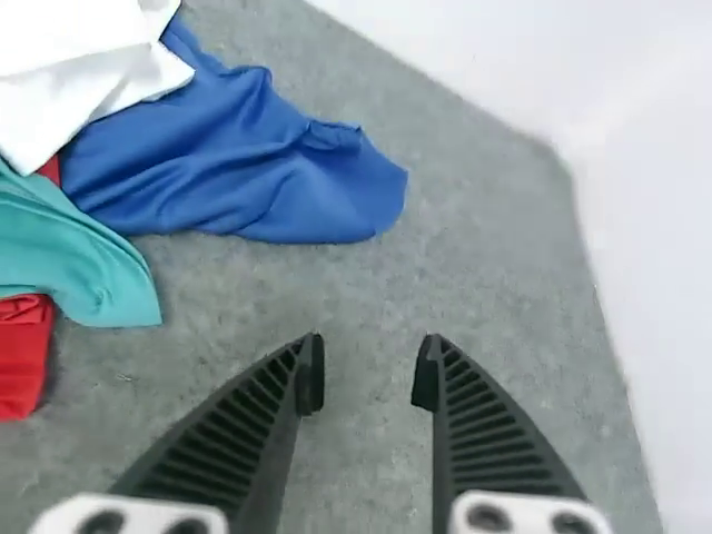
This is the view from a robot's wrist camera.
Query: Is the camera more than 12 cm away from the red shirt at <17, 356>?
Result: Yes
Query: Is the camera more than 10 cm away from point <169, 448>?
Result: No
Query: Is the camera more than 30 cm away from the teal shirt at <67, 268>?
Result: No
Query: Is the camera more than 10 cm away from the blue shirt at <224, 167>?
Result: Yes
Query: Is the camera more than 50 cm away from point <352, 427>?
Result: No
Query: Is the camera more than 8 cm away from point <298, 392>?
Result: Yes
